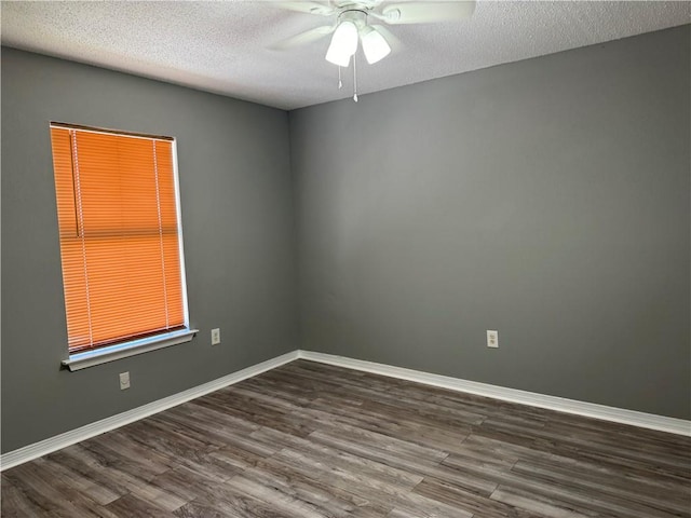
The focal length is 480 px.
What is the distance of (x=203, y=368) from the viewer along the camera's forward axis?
12.1 ft

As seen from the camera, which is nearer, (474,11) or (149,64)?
(474,11)

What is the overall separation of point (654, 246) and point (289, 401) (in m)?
2.57

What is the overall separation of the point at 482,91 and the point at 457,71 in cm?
22

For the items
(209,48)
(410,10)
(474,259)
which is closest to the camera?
(410,10)

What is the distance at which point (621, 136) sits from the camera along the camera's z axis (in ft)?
9.30

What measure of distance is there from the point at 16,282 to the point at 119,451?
3.71ft

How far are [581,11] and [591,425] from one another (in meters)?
2.34

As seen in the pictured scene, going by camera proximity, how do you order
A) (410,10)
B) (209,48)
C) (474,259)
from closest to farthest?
(410,10) < (209,48) < (474,259)

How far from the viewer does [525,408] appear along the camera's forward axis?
319 centimetres

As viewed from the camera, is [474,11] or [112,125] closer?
[474,11]

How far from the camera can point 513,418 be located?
3.05 m

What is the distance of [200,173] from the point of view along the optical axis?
144 inches

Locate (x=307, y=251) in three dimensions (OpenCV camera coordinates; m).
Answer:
(-0.35, -0.06, 4.39)

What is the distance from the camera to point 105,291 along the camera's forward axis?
10.2 ft

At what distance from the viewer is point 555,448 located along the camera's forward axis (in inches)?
104

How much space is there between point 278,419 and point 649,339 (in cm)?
236

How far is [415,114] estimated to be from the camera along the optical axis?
143 inches

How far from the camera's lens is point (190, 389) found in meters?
3.60

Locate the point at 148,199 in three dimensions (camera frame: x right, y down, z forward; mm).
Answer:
(-1387, -422, 3352)

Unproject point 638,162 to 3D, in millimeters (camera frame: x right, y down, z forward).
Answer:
(1717, -566, 2789)

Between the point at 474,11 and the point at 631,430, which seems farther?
the point at 631,430

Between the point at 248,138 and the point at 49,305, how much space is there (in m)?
2.00
